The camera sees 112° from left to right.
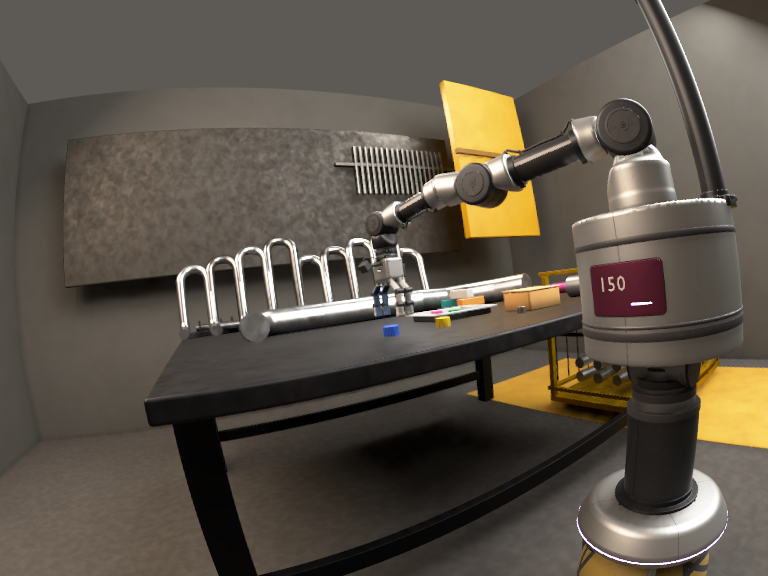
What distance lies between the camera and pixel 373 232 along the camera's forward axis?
107.3cm

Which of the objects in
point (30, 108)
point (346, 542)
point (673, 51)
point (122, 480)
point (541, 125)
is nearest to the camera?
point (673, 51)

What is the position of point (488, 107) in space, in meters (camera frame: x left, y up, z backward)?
(-1.051, 1.815, -3.570)

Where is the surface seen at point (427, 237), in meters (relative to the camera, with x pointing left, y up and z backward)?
(-0.416, 0.483, -3.718)

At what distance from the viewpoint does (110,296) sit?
2.656 metres

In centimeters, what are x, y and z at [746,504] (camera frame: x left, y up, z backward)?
(-128.0, -76.4, -80.5)

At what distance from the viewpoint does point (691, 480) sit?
1.866 ft

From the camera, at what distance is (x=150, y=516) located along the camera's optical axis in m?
1.380

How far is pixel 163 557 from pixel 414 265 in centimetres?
334.8

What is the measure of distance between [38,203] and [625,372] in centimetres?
454.4

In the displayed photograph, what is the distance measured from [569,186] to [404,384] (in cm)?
264.8

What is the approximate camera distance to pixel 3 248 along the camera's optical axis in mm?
2045

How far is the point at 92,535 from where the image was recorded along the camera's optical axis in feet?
3.722

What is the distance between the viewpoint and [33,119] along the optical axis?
2.296 m

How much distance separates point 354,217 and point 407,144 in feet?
3.235

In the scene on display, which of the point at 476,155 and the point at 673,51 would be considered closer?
the point at 673,51

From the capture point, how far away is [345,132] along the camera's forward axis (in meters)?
3.395

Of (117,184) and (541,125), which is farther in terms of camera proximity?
(541,125)

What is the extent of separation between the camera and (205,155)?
110.91 inches

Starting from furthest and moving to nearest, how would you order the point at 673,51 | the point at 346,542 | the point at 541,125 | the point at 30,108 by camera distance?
the point at 541,125 → the point at 30,108 → the point at 346,542 → the point at 673,51

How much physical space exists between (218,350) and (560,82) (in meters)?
4.150

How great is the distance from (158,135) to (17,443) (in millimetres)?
2668

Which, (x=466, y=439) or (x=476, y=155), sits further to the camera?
(x=476, y=155)
